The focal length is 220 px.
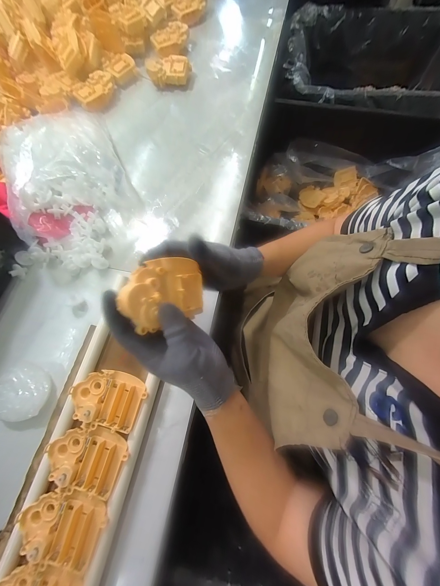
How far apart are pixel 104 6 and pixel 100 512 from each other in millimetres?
1108

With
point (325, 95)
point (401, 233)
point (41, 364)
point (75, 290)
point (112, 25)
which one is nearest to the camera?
point (401, 233)

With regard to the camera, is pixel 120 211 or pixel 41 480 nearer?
pixel 41 480

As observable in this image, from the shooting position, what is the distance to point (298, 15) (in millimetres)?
784

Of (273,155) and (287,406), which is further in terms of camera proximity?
(273,155)

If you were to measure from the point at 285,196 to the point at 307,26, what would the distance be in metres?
0.662

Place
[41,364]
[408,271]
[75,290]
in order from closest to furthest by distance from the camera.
[408,271]
[41,364]
[75,290]

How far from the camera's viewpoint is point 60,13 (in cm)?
55.0

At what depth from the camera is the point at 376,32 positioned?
852 mm

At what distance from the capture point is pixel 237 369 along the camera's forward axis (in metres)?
0.487

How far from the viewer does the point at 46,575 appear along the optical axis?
0.263 m

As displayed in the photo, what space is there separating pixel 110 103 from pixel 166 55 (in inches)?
7.41

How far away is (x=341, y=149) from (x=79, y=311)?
2.894 ft

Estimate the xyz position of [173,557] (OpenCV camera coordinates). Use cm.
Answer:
(-7.5, 42.9, 36.0)

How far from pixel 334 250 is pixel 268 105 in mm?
625

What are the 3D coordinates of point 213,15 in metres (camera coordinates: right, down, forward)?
(-0.019, -0.809, 0.648)

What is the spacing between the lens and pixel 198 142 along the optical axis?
0.505m

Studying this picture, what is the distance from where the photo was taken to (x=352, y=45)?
87.4 centimetres

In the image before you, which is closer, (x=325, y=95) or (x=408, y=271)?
(x=408, y=271)

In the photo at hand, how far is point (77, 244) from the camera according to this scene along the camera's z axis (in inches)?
16.27

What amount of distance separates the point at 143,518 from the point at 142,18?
103.9cm

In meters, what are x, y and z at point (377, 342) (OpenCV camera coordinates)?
(0.154, 0.049, 0.219)

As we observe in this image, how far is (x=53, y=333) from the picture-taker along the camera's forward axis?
38.1cm
